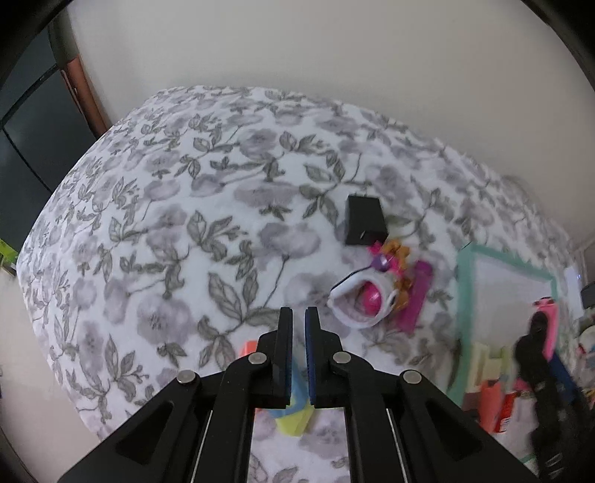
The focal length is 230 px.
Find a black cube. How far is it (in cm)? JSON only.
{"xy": [364, 221], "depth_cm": 22.5}
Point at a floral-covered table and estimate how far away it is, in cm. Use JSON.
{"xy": [156, 208], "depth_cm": 27.0}
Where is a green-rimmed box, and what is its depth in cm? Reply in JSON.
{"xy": [469, 297], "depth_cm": 18.6}
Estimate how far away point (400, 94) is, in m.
0.327
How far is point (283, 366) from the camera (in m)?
0.070
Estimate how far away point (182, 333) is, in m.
0.202
